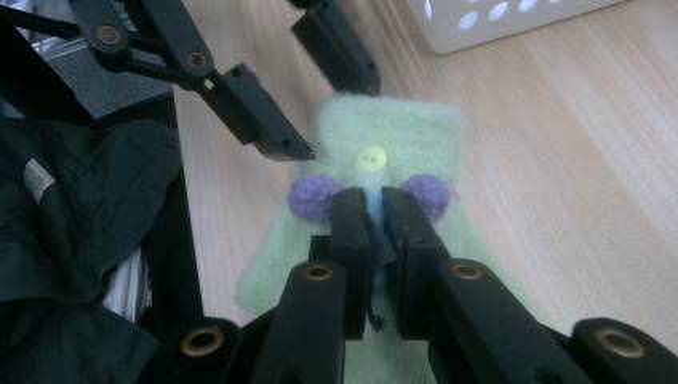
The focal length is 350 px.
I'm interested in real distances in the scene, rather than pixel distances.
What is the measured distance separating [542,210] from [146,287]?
0.265 m

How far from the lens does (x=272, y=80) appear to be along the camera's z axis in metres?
0.195

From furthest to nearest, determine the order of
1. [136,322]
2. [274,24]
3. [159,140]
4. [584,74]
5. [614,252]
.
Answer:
[159,140], [136,322], [274,24], [584,74], [614,252]

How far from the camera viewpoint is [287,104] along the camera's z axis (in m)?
0.188

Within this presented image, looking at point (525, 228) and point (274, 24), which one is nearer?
point (525, 228)

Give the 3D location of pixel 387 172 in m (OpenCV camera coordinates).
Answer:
(0.014, -0.006, 0.098)

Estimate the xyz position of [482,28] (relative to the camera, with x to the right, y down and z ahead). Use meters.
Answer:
(0.071, -0.081, 0.170)

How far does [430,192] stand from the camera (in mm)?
93

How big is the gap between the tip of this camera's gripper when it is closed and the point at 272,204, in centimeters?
6.8

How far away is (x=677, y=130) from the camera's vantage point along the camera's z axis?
0.155 meters

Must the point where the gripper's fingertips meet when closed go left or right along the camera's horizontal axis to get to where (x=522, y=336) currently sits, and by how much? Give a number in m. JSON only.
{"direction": "right", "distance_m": 0.019}

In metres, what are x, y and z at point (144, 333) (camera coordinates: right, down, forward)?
(-0.132, 0.097, 0.236)

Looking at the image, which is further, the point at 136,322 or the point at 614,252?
the point at 136,322

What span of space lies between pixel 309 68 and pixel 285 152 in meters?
0.091

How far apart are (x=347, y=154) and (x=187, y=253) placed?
18.5 centimetres

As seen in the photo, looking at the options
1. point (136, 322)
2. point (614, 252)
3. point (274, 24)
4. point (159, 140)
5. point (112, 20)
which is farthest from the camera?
point (159, 140)

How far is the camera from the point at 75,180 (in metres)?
0.288

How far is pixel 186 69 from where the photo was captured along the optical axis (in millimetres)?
104

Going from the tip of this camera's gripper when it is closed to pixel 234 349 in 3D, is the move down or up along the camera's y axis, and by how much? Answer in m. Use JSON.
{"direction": "down", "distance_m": 0.018}

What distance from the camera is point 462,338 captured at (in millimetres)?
56

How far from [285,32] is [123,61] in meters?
0.126

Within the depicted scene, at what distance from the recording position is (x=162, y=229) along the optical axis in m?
0.254

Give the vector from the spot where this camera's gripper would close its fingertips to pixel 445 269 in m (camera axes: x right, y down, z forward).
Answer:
(0.013, 0.009, -0.043)

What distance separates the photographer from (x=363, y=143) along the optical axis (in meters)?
0.109

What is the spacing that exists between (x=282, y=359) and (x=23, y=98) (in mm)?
446

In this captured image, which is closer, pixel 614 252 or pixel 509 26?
pixel 614 252

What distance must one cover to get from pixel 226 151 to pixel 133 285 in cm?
14.2
